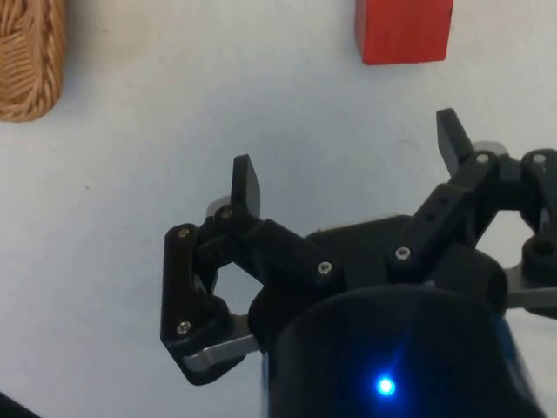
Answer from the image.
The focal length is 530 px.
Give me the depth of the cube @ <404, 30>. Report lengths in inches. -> 11.9 inches
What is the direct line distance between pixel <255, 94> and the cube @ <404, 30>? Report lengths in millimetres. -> 121 millimetres
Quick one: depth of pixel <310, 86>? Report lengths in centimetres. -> 38.1 centimetres
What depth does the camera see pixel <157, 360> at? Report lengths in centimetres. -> 58.7 centimetres
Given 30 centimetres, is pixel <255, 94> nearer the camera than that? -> No
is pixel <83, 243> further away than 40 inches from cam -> No
